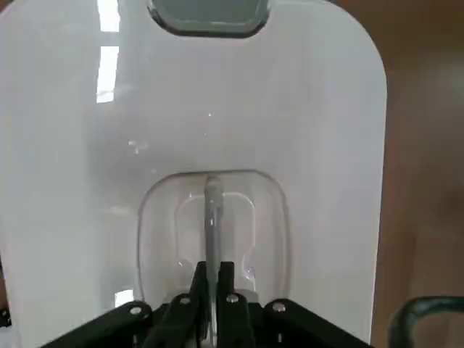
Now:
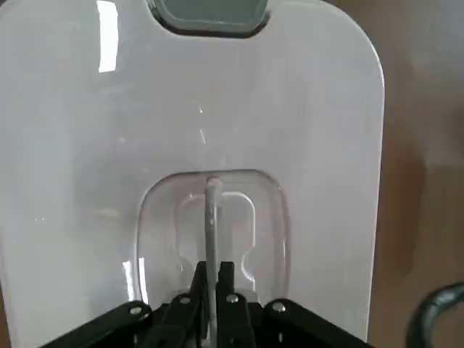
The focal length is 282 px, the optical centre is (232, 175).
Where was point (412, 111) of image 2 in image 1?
[405, 200]
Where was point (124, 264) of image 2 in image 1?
hidden
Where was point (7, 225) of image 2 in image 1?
hidden
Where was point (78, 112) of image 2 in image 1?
hidden
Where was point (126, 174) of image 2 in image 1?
hidden
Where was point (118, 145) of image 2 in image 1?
hidden
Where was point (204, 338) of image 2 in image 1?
on the gripper
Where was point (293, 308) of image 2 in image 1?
on the gripper
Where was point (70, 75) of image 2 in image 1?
hidden
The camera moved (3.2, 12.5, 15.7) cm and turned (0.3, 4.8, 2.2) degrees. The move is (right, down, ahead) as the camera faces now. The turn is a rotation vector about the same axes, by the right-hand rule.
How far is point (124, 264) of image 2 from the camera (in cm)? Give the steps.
Same point in image 1: hidden, so can't triangulate
Depth by eye ≈ 16.1 cm
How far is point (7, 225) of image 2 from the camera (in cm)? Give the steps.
Same point in image 1: hidden, so can't triangulate
Depth by eye ≈ 14.0 cm
